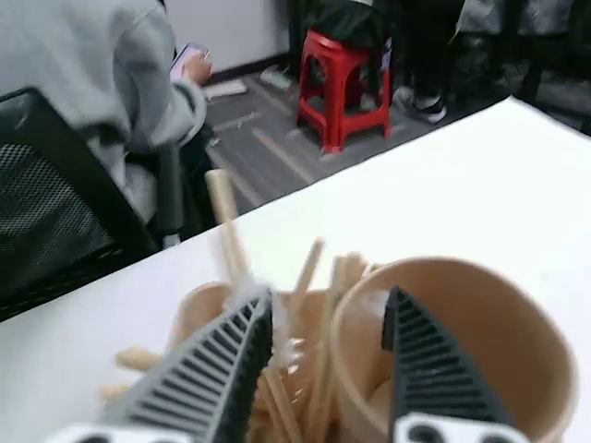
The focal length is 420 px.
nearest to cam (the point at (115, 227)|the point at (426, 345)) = point at (426, 345)
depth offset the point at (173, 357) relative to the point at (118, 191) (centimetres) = -33.1
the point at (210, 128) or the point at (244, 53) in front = point at (210, 128)
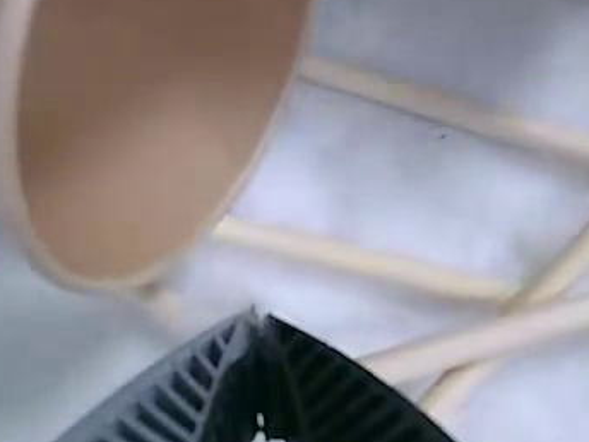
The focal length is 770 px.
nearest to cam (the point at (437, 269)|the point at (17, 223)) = point at (17, 223)
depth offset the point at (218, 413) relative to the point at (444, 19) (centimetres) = -4.3
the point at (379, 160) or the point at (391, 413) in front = point at (391, 413)
